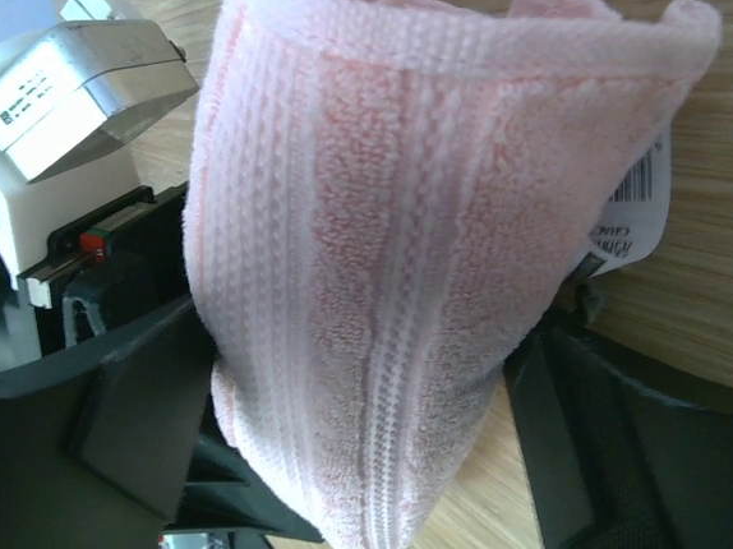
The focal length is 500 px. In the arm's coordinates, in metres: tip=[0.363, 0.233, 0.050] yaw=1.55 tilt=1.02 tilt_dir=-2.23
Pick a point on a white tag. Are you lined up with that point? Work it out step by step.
White tag: pixel (634, 198)
Spot straight below the gripper: (440, 274)
Offset right in the picture ≈ 0.060 m
Offset up in the picture ≈ 0.040 m
Picture right, in the arm's axes = (cos(yaw), sin(yaw)) = (cos(1.55), sin(1.55)) = (0.021, 1.000)
Picture up, in the arm's axes = (-sin(yaw), cos(yaw)) = (-1.000, 0.021)
Move = offset right · picture right + offset up · picture up = 0.060 · (0.021, 1.000) + 0.040 · (-1.000, 0.021) = (-0.039, 0.061) m
New position = tip + move = (0.363, 0.233) + (-0.039, 0.061) = (0.324, 0.294) m
Distance to move = √((-0.039)² + 0.061²) = 0.072 m
Lined up (within 0.02 m)? 0.072 ≥ 0.02, so no
